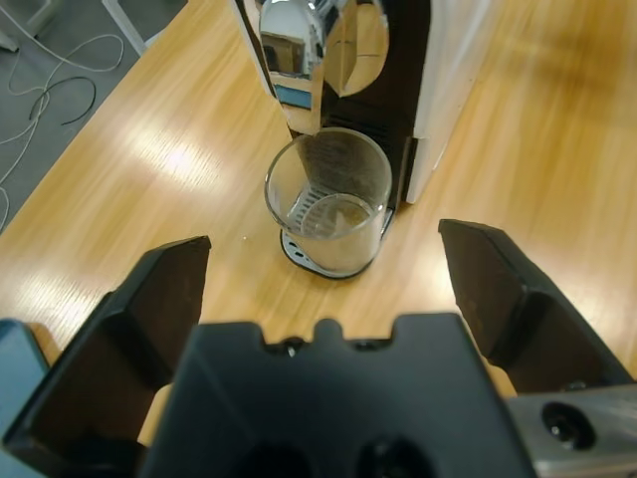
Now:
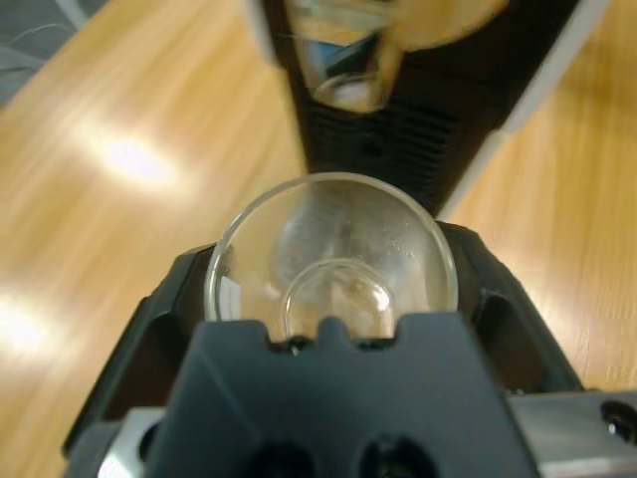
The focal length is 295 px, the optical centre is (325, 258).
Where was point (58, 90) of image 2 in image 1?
[127, 107]
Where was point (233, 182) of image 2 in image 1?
[257, 174]
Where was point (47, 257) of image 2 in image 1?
[128, 232]
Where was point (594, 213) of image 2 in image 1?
[550, 188]
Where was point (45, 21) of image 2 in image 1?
[98, 33]
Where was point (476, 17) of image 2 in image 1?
[362, 75]
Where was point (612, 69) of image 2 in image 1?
[588, 57]
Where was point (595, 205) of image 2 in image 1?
[552, 181]
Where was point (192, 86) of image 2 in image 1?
[226, 100]
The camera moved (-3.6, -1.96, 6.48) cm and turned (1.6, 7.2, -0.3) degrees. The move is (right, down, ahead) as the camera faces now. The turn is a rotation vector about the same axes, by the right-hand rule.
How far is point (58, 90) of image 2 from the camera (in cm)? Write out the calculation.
Match in image 1: (127, 107)
Lens distortion: too large to triangulate
Depth ≈ 27.7 cm
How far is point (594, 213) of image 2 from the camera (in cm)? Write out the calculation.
Match in image 1: (550, 188)
Lens distortion: small
Without the rotation = (550, 188) rotated by (-1.6, -7.2, 0.3) degrees = (495, 203)
Disparity in x = 495 − 594 = -99 px
Pixels from centre = 495 − 325 = 170 px
Depth = (focal length × move right − pixels from centre × move ahead) / disparity = (295 × (-3.6) − 170 × 6.48) / (-99) = (-1062 − 1101.6) / (-99) = -2163.6 / (-99) = 21.9 cm
